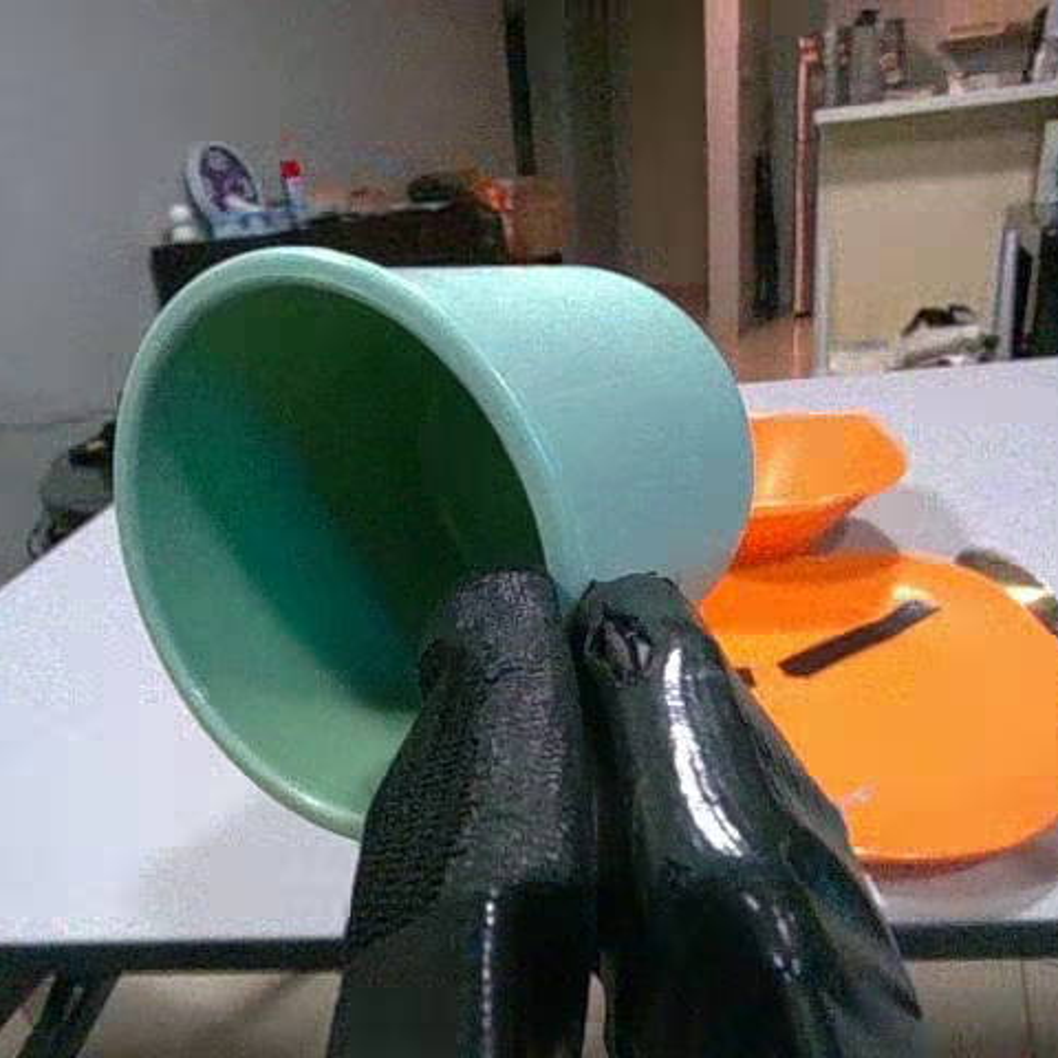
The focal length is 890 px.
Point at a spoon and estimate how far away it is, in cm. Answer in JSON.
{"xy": [1023, 585], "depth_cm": 45.6}
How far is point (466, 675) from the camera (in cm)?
7.3
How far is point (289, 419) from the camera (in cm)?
15.0
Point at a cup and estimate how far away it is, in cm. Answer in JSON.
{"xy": [355, 435], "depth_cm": 16.2}
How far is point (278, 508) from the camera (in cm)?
15.4
